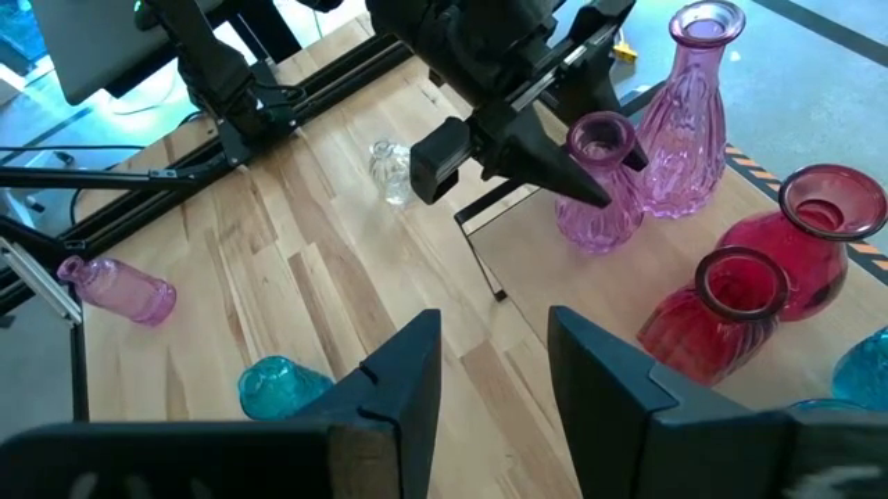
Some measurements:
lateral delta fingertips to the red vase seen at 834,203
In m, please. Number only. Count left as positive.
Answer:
-0.18
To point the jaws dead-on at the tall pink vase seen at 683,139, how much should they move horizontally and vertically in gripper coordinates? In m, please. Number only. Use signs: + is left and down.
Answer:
[-0.13, -0.02]
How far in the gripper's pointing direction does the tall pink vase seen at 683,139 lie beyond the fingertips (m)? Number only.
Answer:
0.19
